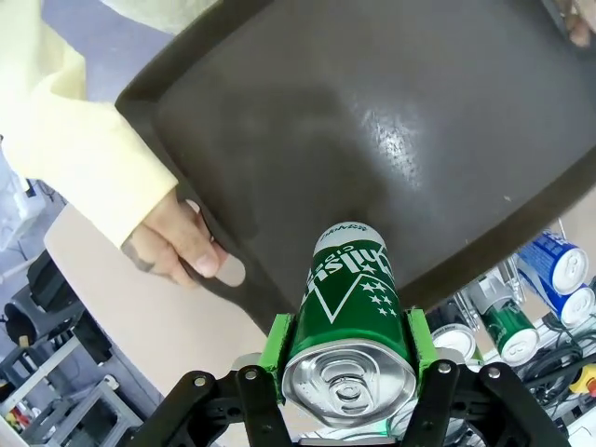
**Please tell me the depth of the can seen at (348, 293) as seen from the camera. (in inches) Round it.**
About 5 in.

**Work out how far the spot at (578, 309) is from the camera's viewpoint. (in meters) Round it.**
About 0.27 m.

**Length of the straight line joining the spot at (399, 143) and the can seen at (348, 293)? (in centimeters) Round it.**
About 17 cm.

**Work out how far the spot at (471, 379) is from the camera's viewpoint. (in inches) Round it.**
About 4 in.

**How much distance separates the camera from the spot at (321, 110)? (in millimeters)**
About 254 mm.

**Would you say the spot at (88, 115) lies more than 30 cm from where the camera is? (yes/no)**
No.

